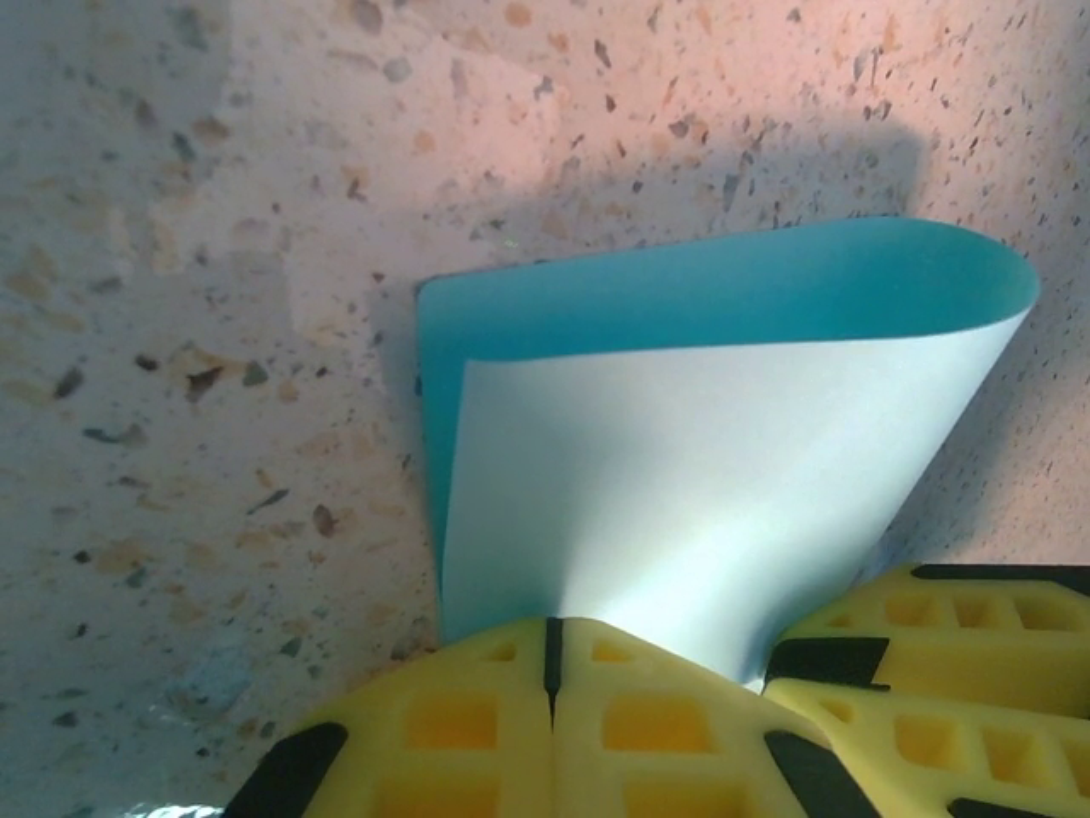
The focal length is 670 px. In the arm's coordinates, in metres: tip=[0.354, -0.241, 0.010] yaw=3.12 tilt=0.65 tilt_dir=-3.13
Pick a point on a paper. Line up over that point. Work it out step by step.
Paper: at (716, 460)
Where the gripper would land: (545, 643)
Gap right in the picture ≈ 0.025 m
Gap up in the picture ≈ 0.024 m
Picture right, in the arm's axes = (cos(yaw), sin(yaw)) = (cos(3.12), sin(3.12)) = (-1.000, 0.022)
Picture up, in the arm's axes = (-sin(yaw), cos(yaw)) = (-0.022, -1.000)
Move = gap right × picture right + gap up × picture up = 0.025 × (-1.000, 0.022) + 0.024 × (-0.022, -1.000) = (-0.026, -0.023) m
New position = tip + move = (0.354, -0.241) + (-0.026, -0.023) = (0.328, -0.264) m
Length of the move = √((-0.026)² + (-0.023)²) = 0.035 m
Already lined up (within 0.02 m)? 0.035 ≥ 0.02, so no
